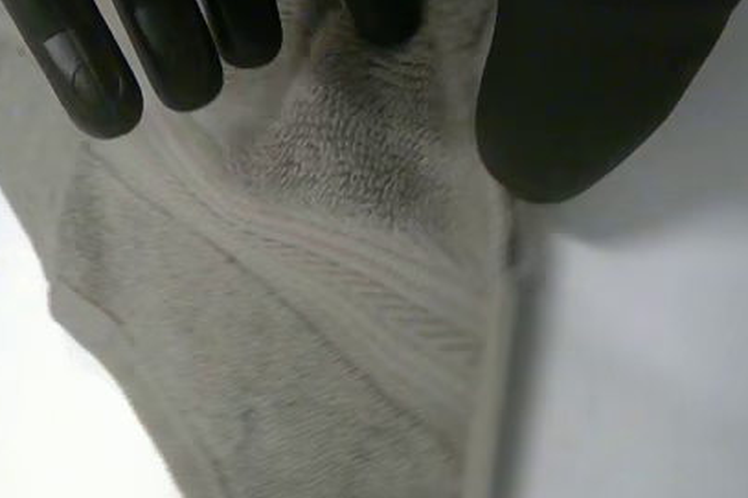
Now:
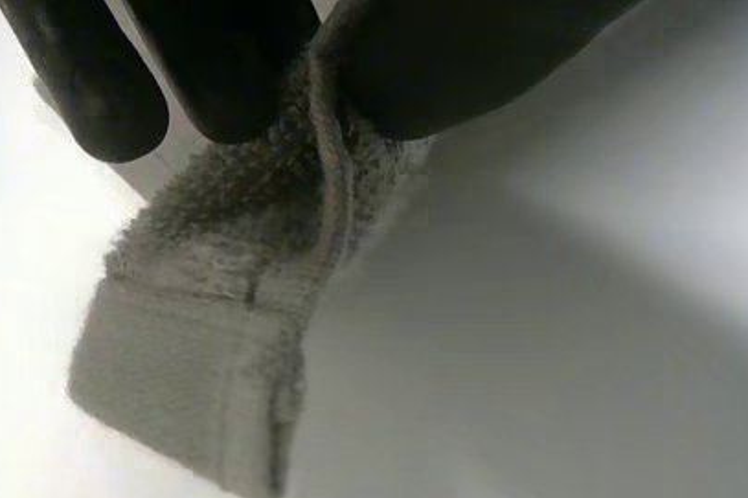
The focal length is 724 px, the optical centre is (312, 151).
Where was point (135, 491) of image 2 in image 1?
out of view
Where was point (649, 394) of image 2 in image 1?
out of view
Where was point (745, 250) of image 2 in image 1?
out of view
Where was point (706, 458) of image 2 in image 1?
out of view
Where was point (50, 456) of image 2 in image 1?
out of view
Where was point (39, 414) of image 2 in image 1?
out of view
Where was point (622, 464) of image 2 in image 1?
out of view
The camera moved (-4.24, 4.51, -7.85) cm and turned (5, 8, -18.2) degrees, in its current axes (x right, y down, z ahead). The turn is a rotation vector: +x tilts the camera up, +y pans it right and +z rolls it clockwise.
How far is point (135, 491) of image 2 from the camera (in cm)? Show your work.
Match in image 1: out of view, so can't triangulate
Depth by eye ≈ 24.8 cm
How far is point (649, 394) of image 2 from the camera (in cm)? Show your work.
Match in image 1: out of view, so can't triangulate
Depth by eye ≈ 17.2 cm
